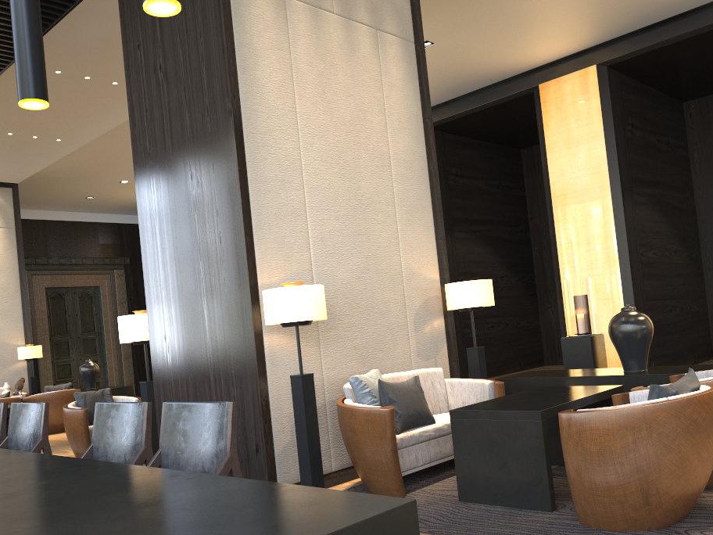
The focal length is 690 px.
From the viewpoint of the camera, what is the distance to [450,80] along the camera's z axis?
9957mm

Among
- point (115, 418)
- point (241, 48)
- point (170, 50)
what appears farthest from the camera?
point (170, 50)

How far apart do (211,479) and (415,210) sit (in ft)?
13.8

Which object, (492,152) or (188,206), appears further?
(492,152)

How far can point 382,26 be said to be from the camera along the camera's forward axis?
567cm

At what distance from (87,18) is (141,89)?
201 cm

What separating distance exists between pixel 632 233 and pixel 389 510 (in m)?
8.79

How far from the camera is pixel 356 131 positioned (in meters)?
5.26

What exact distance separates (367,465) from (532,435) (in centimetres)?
108

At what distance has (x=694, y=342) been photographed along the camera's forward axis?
1042cm

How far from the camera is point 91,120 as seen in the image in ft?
30.7

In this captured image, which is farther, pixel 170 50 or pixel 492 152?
pixel 492 152

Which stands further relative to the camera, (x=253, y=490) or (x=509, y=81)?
(x=509, y=81)

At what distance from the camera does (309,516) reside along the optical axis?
123cm

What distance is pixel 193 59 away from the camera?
4682 mm

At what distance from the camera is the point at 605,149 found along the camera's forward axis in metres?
9.19

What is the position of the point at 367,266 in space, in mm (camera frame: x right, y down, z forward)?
(84, -7, 5147)

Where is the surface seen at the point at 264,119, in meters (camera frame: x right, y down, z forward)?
(-0.61, -0.97, 4.61)

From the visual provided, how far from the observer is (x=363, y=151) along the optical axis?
17.4ft

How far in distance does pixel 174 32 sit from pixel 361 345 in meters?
2.53

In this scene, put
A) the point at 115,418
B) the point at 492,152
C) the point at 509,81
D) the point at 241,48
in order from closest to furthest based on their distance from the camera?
the point at 115,418, the point at 241,48, the point at 509,81, the point at 492,152

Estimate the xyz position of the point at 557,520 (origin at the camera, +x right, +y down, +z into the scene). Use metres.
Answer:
(0.98, 1.23, 3.32)

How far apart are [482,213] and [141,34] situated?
794 centimetres
